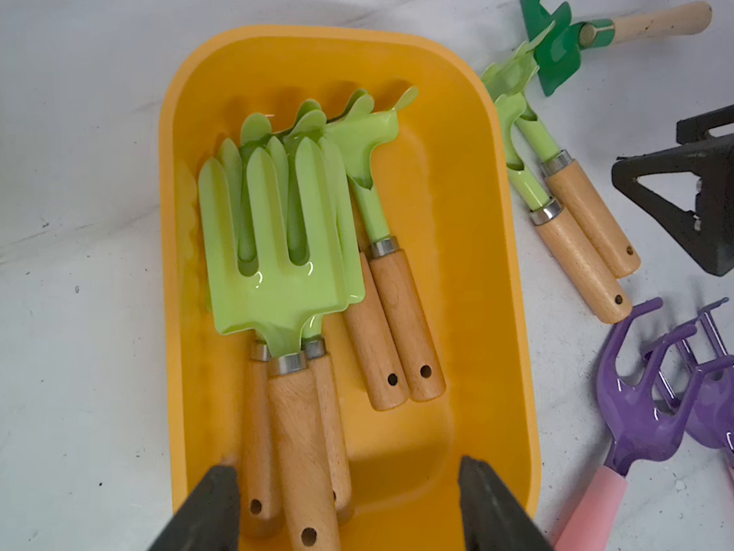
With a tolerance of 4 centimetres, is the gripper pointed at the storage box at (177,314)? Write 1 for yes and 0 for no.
0
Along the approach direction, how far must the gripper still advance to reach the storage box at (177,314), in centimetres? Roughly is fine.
8 centimetres
